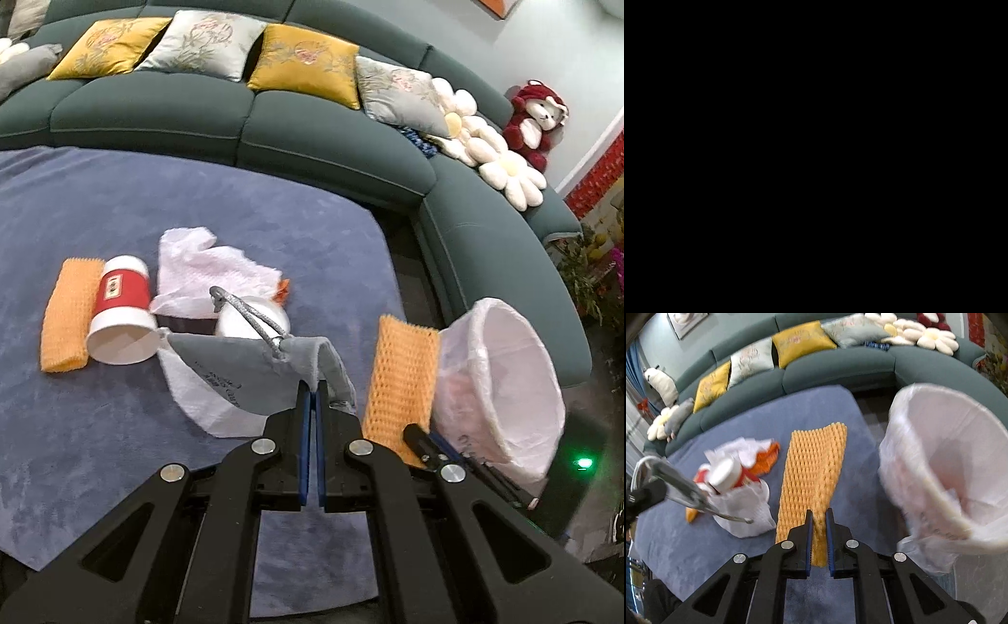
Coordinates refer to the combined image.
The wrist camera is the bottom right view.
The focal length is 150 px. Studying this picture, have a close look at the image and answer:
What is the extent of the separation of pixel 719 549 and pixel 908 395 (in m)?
0.380

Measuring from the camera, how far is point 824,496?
0.400ft

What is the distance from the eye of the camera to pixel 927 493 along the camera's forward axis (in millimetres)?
91

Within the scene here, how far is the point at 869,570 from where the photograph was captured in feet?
0.180

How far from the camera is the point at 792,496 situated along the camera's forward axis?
0.138 metres

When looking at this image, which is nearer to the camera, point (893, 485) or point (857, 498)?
point (893, 485)

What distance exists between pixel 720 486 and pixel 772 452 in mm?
133

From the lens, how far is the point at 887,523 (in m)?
0.170

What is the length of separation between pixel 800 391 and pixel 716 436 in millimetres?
561

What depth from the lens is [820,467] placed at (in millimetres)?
139

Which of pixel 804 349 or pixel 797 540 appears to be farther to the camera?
pixel 804 349

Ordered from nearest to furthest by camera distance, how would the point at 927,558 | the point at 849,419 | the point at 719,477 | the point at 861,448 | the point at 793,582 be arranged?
the point at 927,558 < the point at 793,582 < the point at 719,477 < the point at 861,448 < the point at 849,419

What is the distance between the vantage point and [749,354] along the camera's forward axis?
0.908 m

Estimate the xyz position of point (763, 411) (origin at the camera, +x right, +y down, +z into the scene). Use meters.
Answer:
(-0.163, -0.176, 0.435)

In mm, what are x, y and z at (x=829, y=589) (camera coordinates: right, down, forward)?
(14, 140, 141)

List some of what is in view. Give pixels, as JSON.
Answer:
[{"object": "white liner", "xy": [956, 463]}, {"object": "orange foam net", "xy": [813, 478]}]

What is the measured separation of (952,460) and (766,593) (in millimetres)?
365

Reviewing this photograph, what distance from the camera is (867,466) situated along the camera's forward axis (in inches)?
8.92
